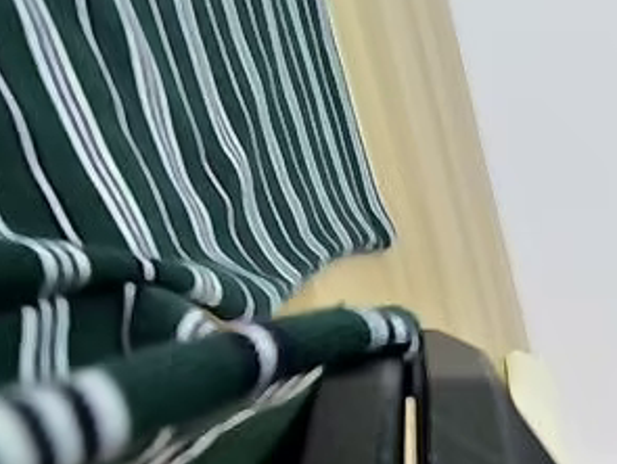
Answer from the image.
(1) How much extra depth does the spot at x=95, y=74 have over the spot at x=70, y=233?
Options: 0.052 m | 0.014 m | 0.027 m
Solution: 0.027 m
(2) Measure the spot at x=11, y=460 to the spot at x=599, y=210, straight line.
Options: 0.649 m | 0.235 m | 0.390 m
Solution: 0.649 m
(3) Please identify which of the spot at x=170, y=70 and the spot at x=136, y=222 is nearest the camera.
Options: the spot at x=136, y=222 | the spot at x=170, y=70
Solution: the spot at x=136, y=222
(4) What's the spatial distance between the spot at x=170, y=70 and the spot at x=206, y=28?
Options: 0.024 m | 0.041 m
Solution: 0.041 m
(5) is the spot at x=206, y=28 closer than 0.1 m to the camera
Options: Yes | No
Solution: No
